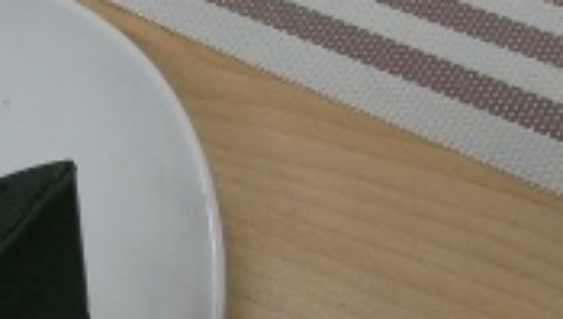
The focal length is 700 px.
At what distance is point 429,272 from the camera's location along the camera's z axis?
147mm

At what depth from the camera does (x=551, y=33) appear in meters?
0.186

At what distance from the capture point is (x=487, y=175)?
6.32 inches

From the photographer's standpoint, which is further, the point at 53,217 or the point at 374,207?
the point at 374,207

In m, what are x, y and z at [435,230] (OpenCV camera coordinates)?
(0.034, 0.016, 0.153)

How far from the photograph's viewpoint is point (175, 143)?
0.469ft

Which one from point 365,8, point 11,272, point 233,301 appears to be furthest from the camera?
point 365,8

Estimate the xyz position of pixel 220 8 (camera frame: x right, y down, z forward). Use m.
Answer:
(-0.017, -0.044, 0.201)

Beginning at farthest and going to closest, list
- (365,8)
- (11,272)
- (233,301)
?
(365,8), (233,301), (11,272)

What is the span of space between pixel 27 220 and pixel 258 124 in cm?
10.0

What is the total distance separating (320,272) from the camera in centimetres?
15.0

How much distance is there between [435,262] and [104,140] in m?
0.077

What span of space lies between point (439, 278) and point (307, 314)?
29mm

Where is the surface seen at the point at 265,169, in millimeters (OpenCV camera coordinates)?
(-4, 2, 167)

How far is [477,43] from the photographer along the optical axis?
18.6cm

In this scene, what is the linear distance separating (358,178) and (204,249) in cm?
4.8

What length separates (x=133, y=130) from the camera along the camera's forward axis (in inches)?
5.95

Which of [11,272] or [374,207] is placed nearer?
[11,272]

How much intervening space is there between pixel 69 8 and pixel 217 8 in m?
0.047

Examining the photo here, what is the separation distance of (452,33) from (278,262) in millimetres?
82

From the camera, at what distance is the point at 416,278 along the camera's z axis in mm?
147

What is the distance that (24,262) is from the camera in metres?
0.077
